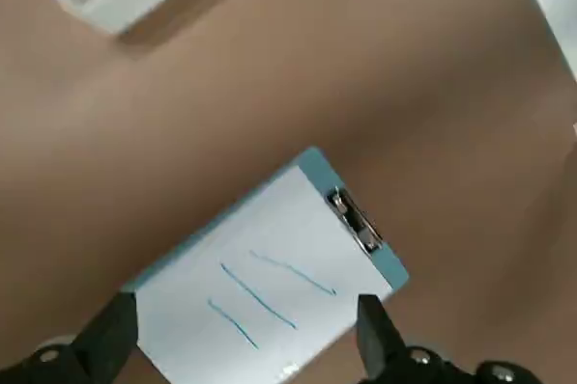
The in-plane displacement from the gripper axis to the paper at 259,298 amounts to 1.0 centimetres to the left and 14.3 centimetres down.
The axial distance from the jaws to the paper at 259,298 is 30.6 centimetres.
